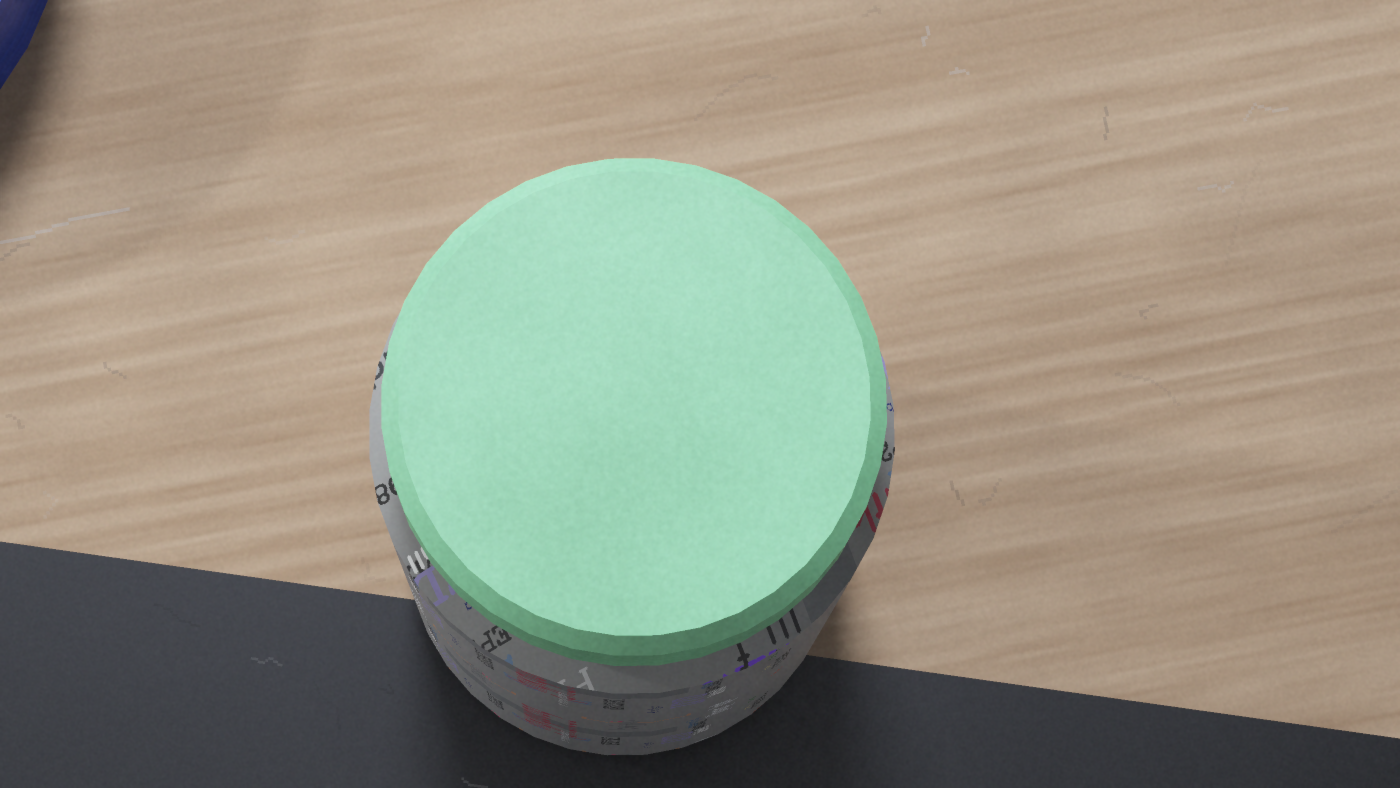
Of pixel (484, 197) and pixel (861, 487), the camera is farther from pixel (484, 197).
The jar @ (630, 451) has a depth from the camera of 39 cm.
Pixel (457, 179) has a depth from the camera of 51 cm.
Between pixel (617, 209) and pixel (322, 598), the greater distance from the camera belongs to pixel (322, 598).
The range from the camera to pixel (1105, 14) is 52 cm.
From the lens, pixel (107, 85) is about 51 cm away.
